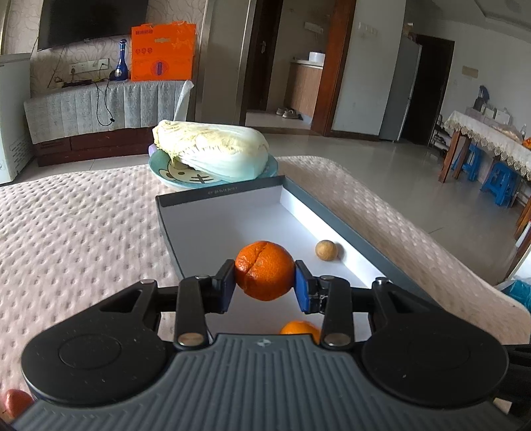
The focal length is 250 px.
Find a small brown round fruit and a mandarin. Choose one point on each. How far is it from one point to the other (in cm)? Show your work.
Small brown round fruit: pixel (326, 250), depth ≈ 25.4 cm
Mandarin: pixel (265, 275), depth ≈ 13.3 cm
Offset in the image plane ≈ 6.6 cm
Depth offset = 25.4 - 13.3 = 12.1 cm
Straight-line distance = √(offset in the image plane² + depth offset²) = √(6.6² + 12.1²) = 13.8 cm
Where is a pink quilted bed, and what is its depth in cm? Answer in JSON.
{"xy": [83, 225], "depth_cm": 25.0}
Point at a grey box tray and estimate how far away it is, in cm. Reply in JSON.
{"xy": [219, 192], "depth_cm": 29.3}
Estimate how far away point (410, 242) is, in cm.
31.4
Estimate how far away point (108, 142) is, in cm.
137.3
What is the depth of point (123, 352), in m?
0.049
